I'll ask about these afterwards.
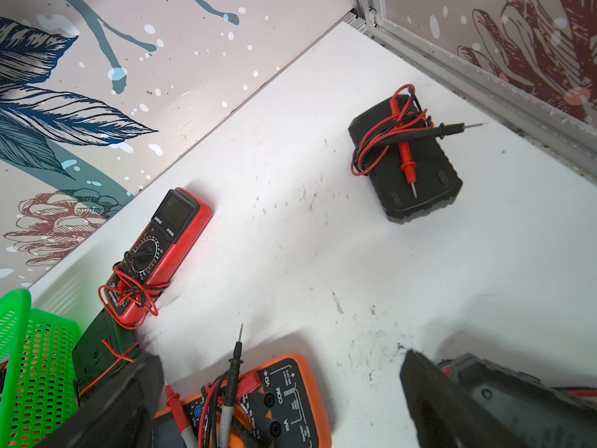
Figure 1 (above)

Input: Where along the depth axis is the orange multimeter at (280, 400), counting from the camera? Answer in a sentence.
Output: The orange multimeter at (280, 400) sits about 20.9 cm away.
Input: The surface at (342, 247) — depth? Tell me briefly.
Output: Roughly 27.4 cm from the viewpoint.
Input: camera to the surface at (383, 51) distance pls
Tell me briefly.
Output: Estimated at 35.9 cm.
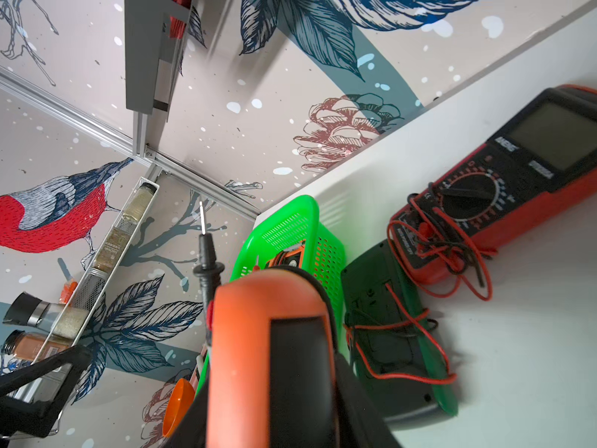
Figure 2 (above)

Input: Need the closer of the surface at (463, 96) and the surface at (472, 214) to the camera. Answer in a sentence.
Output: I'd say the surface at (472, 214).
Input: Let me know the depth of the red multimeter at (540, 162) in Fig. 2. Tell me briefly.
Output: Approximately 21.5 cm.
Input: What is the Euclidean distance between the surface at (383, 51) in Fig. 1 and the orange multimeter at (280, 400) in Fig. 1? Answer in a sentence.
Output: They're about 41.3 cm apart.
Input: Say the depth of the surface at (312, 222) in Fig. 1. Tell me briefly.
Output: Looks like 30.0 cm.
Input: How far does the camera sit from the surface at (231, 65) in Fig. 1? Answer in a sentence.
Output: Its depth is about 45.0 cm.
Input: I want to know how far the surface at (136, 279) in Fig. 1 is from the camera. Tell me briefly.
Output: Looks like 32.9 cm.
